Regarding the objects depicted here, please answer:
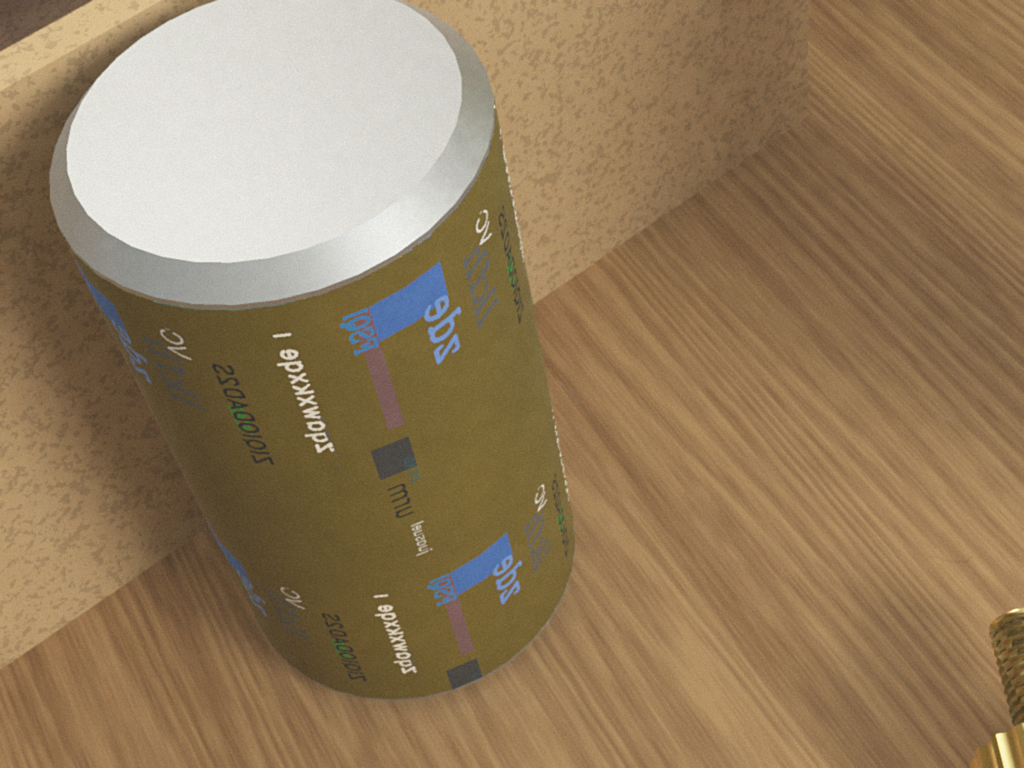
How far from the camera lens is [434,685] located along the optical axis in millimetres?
302

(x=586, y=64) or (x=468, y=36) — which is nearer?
(x=468, y=36)

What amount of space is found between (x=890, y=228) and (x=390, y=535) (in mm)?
160

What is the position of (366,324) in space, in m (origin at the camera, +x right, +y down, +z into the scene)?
(-0.020, -0.008, 0.225)

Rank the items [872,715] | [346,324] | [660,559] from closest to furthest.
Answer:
[346,324], [872,715], [660,559]

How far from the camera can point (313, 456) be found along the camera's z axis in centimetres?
24.4

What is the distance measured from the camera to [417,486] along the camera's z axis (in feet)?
0.838

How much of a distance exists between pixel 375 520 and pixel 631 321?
0.118 m

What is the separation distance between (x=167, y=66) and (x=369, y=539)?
8.0 cm

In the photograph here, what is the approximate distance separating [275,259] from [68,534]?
0.402 feet

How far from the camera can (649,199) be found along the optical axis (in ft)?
1.221

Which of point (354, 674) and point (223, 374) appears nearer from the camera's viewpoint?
point (223, 374)

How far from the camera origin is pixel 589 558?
0.324 m

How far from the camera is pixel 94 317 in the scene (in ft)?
0.943

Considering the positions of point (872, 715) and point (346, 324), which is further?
point (872, 715)

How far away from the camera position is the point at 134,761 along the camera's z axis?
310mm

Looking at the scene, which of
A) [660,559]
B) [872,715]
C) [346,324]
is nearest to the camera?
[346,324]

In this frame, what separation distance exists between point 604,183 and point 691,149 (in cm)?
2.6

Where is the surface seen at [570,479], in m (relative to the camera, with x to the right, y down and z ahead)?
(0.012, 0.020, 0.336)

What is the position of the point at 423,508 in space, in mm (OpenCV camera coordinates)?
(-14, 20, 260)

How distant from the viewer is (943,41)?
1.323 ft

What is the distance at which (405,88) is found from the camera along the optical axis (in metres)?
0.233

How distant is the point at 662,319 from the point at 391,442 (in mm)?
128
